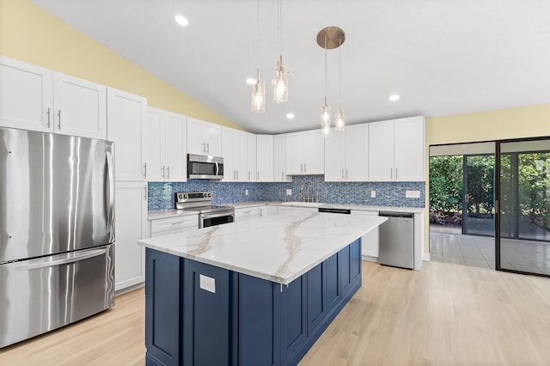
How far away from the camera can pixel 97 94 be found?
265 cm

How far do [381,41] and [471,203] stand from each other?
19.1 ft

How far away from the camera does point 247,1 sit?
7.94 ft

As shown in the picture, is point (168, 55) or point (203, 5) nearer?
point (203, 5)

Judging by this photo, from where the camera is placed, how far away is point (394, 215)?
3.96 metres

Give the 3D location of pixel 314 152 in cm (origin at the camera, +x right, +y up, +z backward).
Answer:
(79, 60, -498)

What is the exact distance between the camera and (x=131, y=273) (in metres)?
2.96

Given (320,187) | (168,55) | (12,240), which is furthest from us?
(320,187)

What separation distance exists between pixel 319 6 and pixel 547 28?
210 centimetres

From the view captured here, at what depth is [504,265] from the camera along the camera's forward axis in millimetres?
3805

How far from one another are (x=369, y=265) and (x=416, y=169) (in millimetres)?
1700

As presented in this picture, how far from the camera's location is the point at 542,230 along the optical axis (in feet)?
12.0

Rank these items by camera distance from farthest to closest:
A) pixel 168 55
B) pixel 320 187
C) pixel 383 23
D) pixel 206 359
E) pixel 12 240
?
1. pixel 320 187
2. pixel 168 55
3. pixel 383 23
4. pixel 12 240
5. pixel 206 359

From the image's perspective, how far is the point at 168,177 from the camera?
3703mm

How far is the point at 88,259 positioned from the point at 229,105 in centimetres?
317

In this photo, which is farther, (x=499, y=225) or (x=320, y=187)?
(x=320, y=187)

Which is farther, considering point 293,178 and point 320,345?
point 293,178

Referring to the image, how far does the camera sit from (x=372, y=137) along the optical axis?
4.36 m

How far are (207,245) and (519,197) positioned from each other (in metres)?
4.57

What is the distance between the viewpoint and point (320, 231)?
216 centimetres

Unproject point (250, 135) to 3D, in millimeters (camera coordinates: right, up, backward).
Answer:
(-507, 988, -5246)

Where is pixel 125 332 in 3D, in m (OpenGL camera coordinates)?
(-1.33, -1.33, -2.26)

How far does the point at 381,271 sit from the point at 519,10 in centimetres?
328
